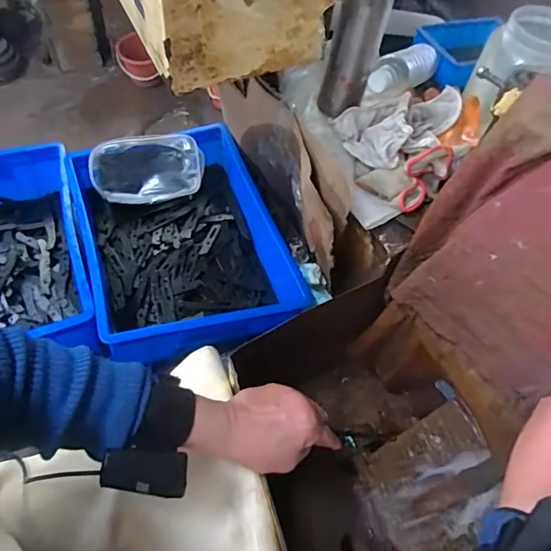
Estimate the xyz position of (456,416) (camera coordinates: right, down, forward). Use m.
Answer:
(0.197, 0.153, 0.539)

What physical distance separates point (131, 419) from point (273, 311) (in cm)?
30.1

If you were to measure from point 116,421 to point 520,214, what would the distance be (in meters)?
0.409

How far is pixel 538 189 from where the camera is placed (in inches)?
17.31

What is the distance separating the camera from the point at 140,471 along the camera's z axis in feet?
1.338

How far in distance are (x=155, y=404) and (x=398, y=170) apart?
15.86 inches

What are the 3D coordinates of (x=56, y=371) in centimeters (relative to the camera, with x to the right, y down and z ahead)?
(-18.0, 7.8, 39.2)

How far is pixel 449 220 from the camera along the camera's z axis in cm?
54.7

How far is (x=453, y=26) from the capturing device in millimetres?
869

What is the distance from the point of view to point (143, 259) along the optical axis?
804mm

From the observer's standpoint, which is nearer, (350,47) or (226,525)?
(226,525)

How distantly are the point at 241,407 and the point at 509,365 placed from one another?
0.833ft

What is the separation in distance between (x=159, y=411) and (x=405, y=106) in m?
0.438

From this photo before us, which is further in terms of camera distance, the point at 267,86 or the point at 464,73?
the point at 464,73

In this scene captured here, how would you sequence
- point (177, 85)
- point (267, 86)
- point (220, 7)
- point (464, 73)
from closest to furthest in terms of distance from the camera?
point (220, 7) < point (177, 85) < point (267, 86) < point (464, 73)

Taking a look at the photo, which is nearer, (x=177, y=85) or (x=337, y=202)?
(x=177, y=85)

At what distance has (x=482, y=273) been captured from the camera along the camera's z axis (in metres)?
0.473

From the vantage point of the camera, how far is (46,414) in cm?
37.9

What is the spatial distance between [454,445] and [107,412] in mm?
371

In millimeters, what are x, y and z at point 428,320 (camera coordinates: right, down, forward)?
(163, 47, 520)

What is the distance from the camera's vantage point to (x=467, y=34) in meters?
0.892

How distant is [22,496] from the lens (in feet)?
1.547

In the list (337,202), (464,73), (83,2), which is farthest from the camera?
(83,2)
